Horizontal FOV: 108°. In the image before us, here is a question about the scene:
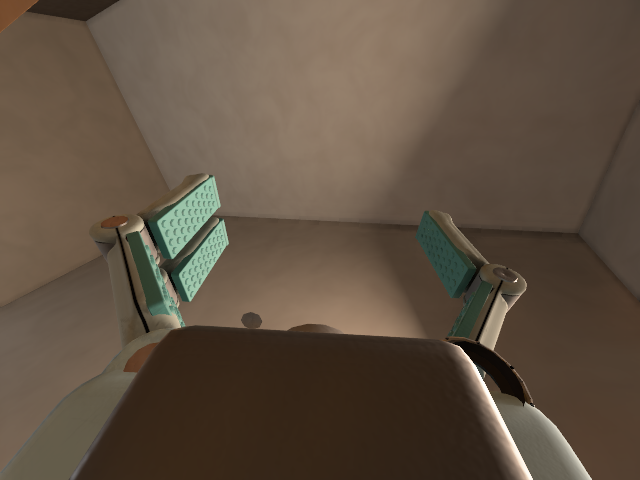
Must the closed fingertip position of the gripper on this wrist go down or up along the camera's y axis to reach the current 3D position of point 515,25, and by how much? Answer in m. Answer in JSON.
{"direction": "up", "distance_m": 1.414}

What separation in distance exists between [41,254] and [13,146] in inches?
45.72

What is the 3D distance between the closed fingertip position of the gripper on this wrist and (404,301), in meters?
1.709

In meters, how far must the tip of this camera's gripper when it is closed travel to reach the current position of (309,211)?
2.903

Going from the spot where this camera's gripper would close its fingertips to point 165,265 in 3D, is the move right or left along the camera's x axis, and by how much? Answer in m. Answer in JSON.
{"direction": "left", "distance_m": 0.068}

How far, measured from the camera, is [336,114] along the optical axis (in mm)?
2271

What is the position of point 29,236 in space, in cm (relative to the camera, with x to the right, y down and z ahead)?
(-320.0, -3.9, 256.8)

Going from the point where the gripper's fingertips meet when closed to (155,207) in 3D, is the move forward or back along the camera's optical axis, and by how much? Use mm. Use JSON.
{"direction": "back", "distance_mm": 43}

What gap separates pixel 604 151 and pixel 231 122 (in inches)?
133.31

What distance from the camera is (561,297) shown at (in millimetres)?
1496

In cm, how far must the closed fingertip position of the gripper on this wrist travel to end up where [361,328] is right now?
154.2

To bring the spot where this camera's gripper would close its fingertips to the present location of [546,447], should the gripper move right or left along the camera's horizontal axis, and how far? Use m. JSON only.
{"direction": "right", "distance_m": 0.032}

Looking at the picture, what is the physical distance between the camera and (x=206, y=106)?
9.169 ft

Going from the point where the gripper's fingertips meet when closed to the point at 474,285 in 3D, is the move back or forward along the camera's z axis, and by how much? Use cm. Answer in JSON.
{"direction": "back", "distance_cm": 3.9}

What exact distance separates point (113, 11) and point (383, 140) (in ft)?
11.066

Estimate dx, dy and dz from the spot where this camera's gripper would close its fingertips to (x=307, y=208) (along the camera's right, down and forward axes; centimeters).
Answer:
(-16.1, -39.4, 286.5)

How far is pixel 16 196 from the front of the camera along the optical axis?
2.466 meters

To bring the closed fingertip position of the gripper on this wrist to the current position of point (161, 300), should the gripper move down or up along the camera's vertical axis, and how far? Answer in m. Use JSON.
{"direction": "down", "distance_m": 0.025}

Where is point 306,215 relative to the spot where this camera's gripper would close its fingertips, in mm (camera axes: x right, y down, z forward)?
(-178, -311, 2930)

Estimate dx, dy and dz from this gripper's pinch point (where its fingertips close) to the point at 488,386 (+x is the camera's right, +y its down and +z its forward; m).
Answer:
(0.821, 0.725, 1.004)
